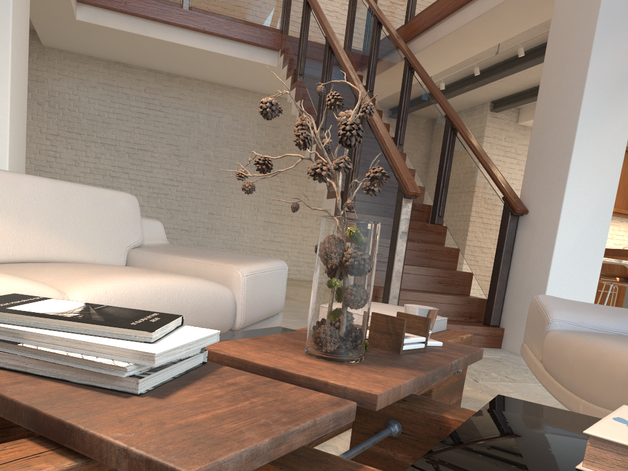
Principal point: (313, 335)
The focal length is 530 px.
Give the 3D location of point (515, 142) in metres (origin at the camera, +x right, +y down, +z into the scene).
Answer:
(3.12, -2.99, 8.29)

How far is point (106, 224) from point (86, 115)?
630cm

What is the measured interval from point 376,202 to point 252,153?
5042mm

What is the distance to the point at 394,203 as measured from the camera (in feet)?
12.6

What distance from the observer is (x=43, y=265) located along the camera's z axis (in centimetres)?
190

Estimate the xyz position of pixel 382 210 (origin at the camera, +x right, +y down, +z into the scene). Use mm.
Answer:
(515, -934, 3993)

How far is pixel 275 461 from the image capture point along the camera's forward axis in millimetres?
740

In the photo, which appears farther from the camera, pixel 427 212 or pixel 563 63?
pixel 427 212

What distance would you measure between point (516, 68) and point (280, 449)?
6903 millimetres

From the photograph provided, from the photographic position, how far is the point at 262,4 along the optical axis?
6848 millimetres

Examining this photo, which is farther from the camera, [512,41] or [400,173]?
[512,41]

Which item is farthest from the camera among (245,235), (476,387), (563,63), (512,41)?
(245,235)

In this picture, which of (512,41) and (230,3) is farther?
(230,3)

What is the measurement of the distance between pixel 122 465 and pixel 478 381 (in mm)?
2538

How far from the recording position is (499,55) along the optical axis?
6260mm

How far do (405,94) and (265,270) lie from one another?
4.09 m

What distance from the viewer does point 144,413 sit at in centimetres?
64

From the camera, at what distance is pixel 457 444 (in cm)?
79

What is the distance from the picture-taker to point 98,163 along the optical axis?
7.87 m

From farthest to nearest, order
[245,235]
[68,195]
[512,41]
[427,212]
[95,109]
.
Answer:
1. [245,235]
2. [95,109]
3. [512,41]
4. [427,212]
5. [68,195]

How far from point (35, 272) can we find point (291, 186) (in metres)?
7.46

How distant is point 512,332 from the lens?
398 centimetres

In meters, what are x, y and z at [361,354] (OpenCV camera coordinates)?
(0.09, 0.04, 1.06)
